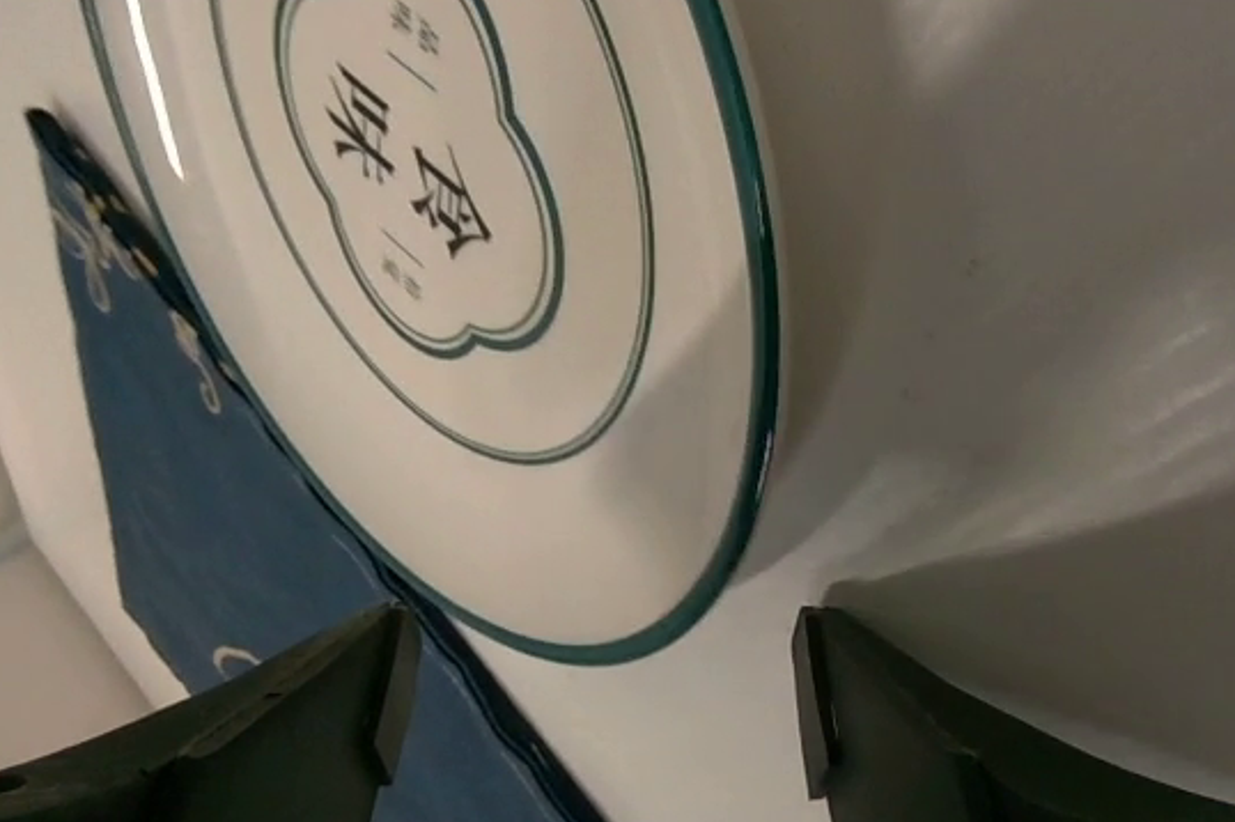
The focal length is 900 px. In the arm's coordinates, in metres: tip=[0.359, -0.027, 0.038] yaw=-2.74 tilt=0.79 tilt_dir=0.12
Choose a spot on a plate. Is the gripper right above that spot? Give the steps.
Plate: at (457, 200)
Where the gripper would land: (695, 558)
Offset right in the image: about -0.056 m
Offset up in the image: about 0.052 m
Image right, in the arm's axes = (cos(yaw), sin(yaw)) = (cos(-2.74), sin(-2.74)) = (-0.920, -0.391)
Image up, in the arm's axes = (-sin(yaw), cos(yaw)) = (0.391, -0.920)
Move = offset right * image right + offset up * image up = -0.056 * (-0.920, -0.391) + 0.052 * (0.391, -0.920) = (0.072, -0.026) m
Goal = tip + move = (0.359, -0.027) + (0.072, -0.026) = (0.431, -0.053) m
Distance to move = sqrt(0.072^2 + (-0.026)^2) = 0.077 m
Lined up (within 0.02 m)? 0.077 >= 0.02, so no
